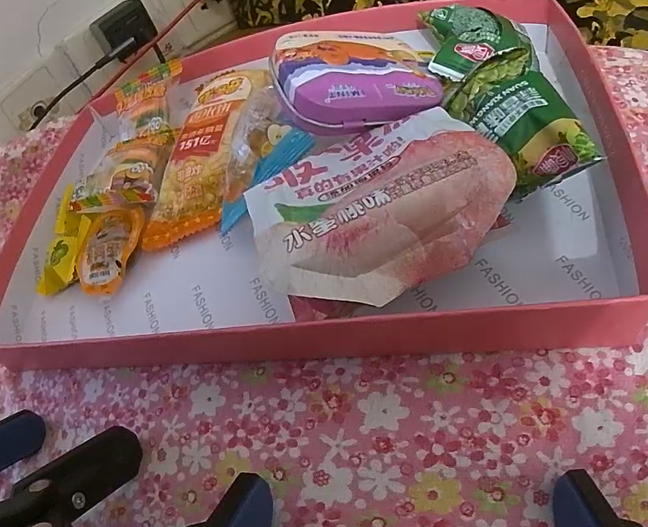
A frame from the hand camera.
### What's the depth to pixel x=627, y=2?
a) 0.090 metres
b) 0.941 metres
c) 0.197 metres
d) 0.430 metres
c

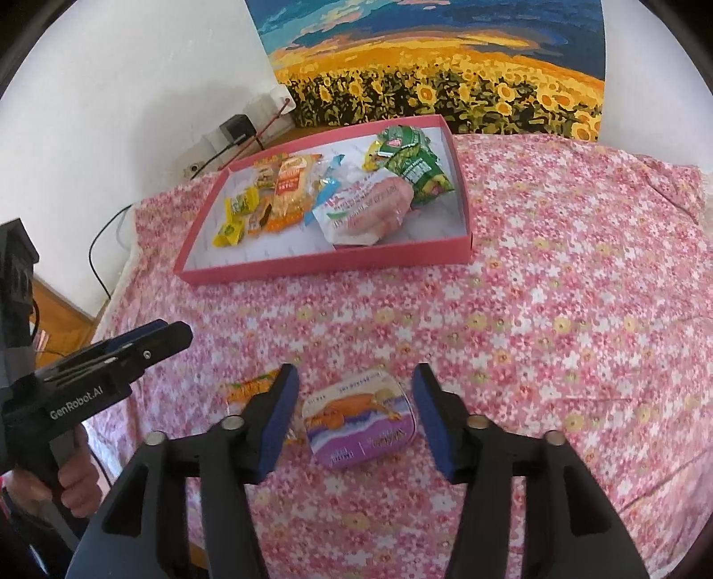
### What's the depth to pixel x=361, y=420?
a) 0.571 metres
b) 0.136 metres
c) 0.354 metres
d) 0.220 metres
b

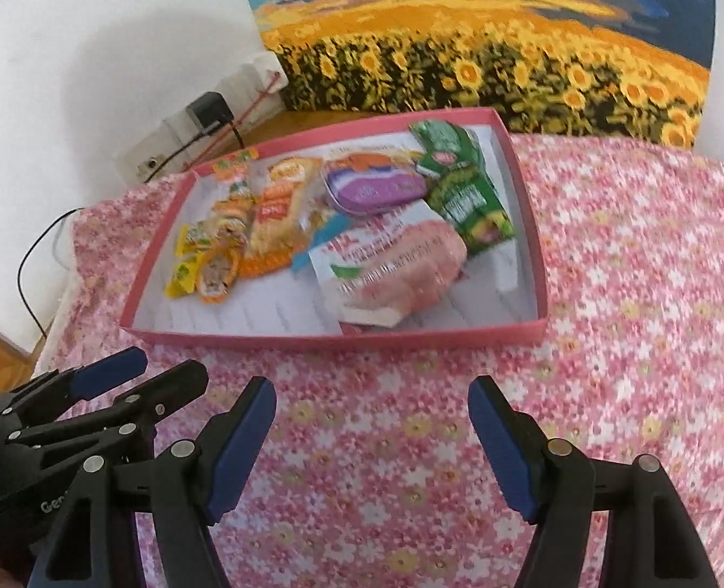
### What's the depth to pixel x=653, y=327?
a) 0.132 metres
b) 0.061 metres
a

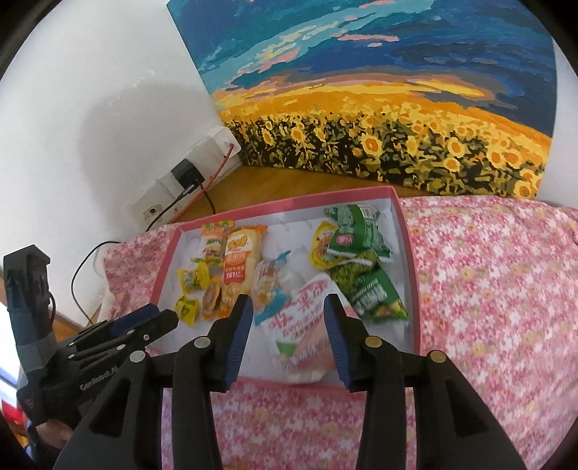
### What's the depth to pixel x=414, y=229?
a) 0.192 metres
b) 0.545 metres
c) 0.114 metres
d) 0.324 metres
a

